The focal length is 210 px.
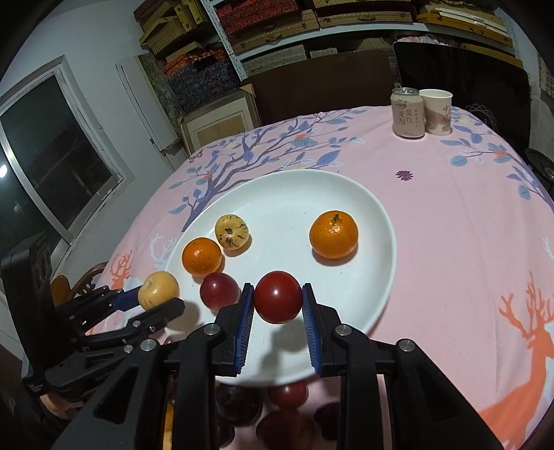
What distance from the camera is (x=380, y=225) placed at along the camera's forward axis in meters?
0.182

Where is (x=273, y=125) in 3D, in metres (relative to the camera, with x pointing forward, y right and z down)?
(0.548, -0.016, -0.314)

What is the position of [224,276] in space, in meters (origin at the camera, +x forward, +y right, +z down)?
(0.193, -0.050, 0.038)

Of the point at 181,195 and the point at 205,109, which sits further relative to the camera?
the point at 205,109

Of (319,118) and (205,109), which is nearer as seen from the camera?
(319,118)

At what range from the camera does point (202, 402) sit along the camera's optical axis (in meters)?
0.044

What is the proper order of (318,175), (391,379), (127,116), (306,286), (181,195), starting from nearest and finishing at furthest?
(391,379)
(306,286)
(318,175)
(181,195)
(127,116)

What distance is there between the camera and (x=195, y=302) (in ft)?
0.729

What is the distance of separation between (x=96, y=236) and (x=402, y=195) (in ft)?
4.644

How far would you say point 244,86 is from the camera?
105.7cm

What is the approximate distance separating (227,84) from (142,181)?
2.884ft

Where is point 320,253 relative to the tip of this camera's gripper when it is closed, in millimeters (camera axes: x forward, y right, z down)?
(64, 37, -21)

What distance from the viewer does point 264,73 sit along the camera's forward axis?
100.1 centimetres

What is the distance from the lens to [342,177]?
234 millimetres

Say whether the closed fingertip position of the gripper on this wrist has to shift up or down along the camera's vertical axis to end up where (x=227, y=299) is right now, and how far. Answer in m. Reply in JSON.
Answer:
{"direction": "down", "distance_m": 0.021}

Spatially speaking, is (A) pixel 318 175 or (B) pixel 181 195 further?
(B) pixel 181 195

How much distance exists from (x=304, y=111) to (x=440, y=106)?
101.4cm

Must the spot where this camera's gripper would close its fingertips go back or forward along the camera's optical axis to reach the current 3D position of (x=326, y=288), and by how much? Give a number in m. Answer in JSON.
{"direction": "forward", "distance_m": 0.057}

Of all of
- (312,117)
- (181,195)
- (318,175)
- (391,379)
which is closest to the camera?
(391,379)

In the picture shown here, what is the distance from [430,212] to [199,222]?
29.8cm

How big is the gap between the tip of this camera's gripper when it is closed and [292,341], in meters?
0.062

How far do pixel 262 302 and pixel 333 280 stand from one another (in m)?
0.095

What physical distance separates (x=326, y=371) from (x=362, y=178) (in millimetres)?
275

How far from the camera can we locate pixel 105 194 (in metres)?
1.028

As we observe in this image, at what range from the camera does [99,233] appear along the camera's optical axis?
0.940m

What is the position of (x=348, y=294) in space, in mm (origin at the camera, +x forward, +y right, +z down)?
(172, 60, 50)

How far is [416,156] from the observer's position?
27.4 cm
